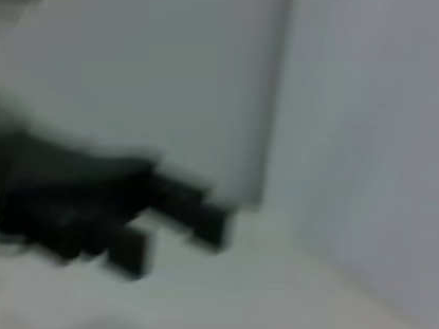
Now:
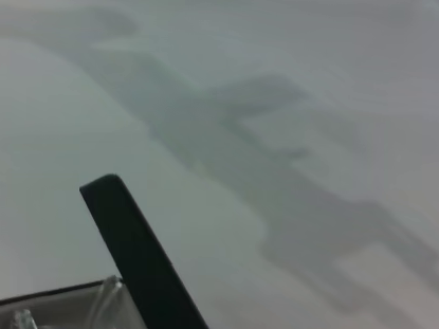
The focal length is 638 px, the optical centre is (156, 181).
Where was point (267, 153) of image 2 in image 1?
out of view
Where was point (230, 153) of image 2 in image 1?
out of view
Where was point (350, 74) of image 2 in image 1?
[229, 279]
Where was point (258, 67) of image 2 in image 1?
[149, 285]
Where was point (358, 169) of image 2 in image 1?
out of view
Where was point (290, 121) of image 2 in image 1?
out of view
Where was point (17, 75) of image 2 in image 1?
out of view
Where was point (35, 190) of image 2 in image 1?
out of view
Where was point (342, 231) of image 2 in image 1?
out of view
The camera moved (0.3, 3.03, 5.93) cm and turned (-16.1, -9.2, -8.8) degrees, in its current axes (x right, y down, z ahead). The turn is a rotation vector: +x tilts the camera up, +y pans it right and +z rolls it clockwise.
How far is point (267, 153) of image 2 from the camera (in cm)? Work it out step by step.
Same point in image 1: out of view, so can't triangulate
Depth by eye ≈ 43.3 cm
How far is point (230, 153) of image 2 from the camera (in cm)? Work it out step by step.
Same point in image 1: out of view, so can't triangulate
Depth by eye ≈ 42.7 cm
